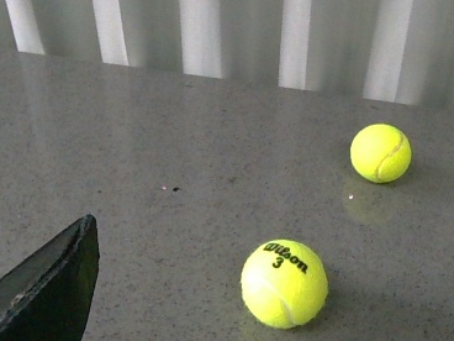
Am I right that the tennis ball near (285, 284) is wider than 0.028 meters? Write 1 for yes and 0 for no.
1

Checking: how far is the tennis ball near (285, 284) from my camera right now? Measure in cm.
Estimated at 36.1 centimeters.

